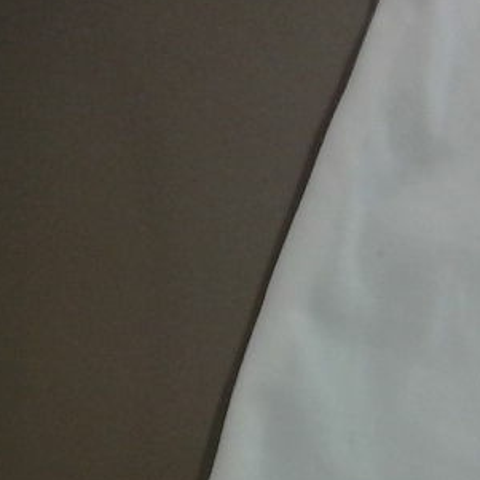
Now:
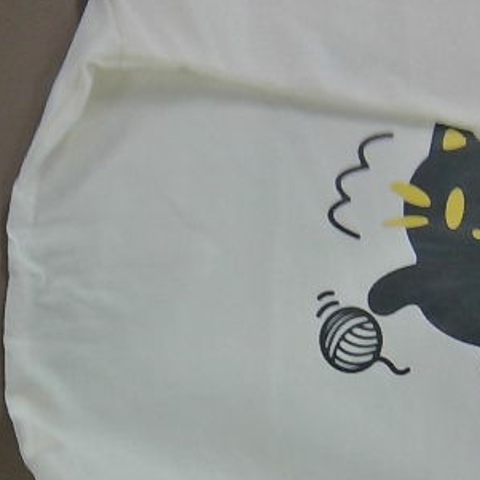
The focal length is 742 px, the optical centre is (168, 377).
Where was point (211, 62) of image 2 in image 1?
out of view
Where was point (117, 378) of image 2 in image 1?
[408, 418]
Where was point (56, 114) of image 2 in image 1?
out of view
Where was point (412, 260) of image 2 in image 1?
out of view
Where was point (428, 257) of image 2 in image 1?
out of view
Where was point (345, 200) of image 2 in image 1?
out of view
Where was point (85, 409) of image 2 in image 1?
[343, 457]
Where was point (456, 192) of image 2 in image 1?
out of view
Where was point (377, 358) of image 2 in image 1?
out of view
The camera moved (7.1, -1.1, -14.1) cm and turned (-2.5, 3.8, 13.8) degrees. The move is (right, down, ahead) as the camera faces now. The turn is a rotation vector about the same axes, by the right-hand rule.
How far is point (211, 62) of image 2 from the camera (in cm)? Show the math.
Match in image 1: out of view, so can't triangulate
Estimated depth ~ 34.1 cm
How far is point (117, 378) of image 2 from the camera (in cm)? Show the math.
Match in image 1: (408, 418)
Lens distortion: small
Corrected for the turn = (408, 418) rotated by (2.5, -3.8, -13.8) degrees = (354, 334)
Disparity in x = 354 - 117 = 237 px
Pixels from centre = 354 - 168 = 186 px
Depth = (focal length * move right - pixels from centre * move ahead) / disparity = (742 * 7.1 - 186 * (-14.1)) / 237 = (5268.2 - (-2622.6)) / 237 = 7890.8 / 237 = 33.3 cm
